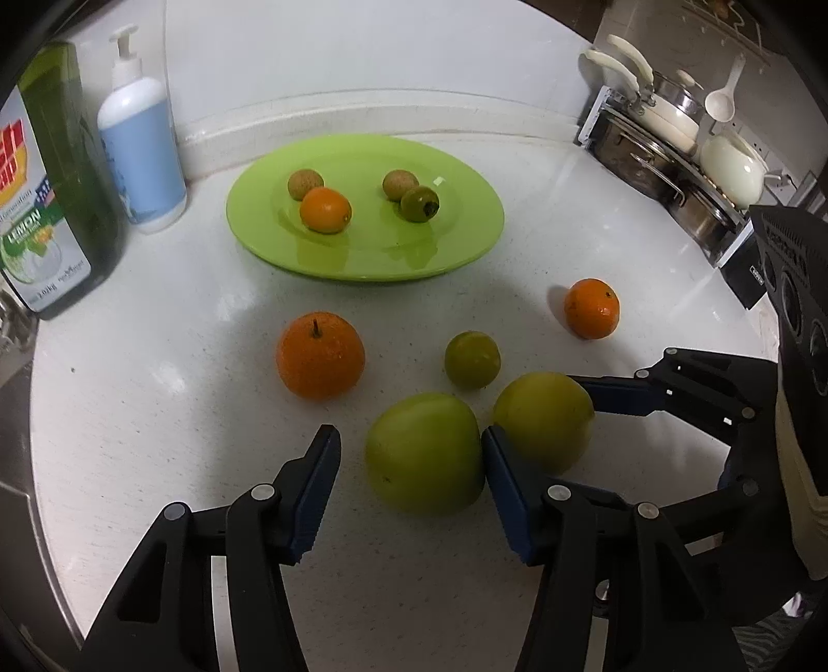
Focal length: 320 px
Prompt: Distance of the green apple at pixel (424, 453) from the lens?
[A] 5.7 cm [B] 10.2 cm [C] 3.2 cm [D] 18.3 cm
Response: B

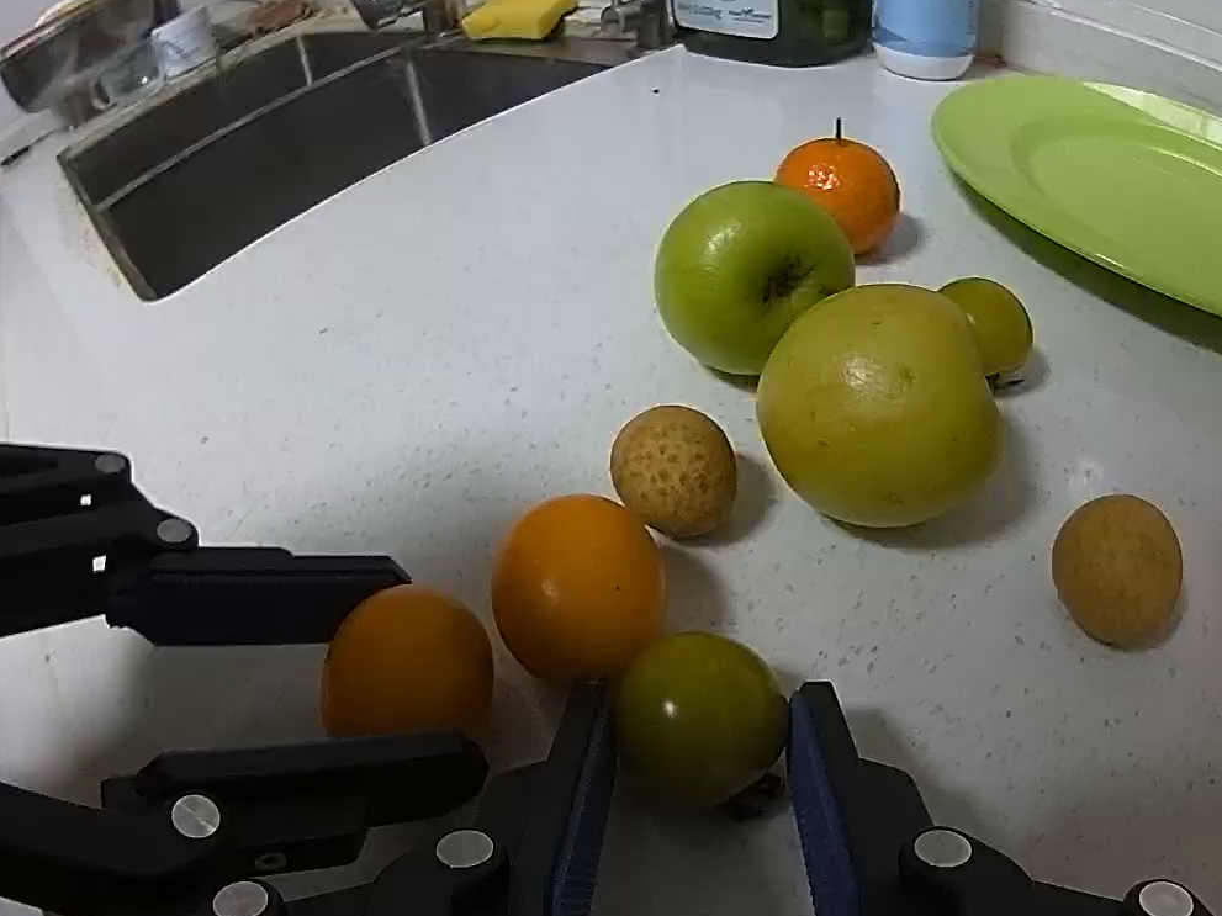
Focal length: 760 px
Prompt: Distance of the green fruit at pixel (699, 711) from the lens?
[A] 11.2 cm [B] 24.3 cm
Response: A

